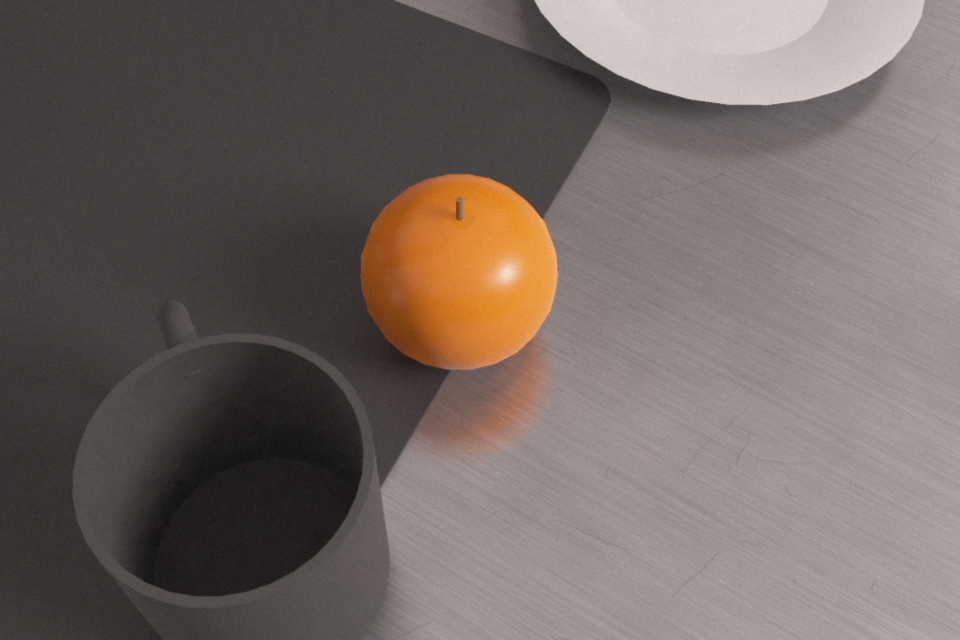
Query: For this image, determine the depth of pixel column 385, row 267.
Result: 0.382 m
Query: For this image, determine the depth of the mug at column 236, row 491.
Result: 0.392 m
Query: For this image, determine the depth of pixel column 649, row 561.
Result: 0.387 m
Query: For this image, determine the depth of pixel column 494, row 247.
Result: 0.376 m
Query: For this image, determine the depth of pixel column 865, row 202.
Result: 0.474 m
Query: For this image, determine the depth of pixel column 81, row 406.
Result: 0.413 m
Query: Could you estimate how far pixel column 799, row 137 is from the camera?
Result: 0.493 m
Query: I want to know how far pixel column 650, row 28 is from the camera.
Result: 0.518 m
